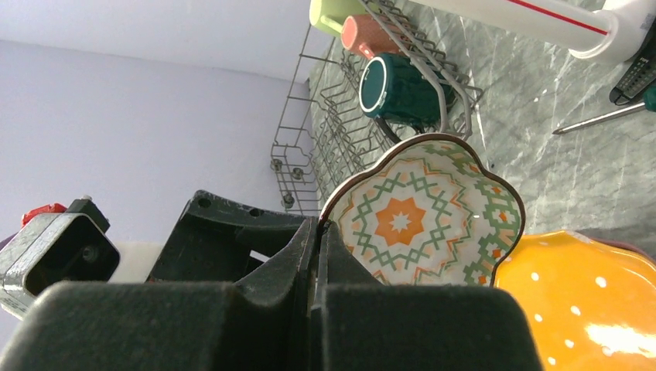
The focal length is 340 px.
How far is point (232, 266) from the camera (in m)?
0.204
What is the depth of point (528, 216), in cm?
33.7
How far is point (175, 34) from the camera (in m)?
0.713
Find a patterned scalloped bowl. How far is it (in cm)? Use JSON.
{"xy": [427, 212], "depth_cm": 17.4}
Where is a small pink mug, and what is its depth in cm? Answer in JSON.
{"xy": [367, 42], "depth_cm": 47.3}
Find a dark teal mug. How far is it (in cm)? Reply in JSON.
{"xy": [397, 94], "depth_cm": 39.6}
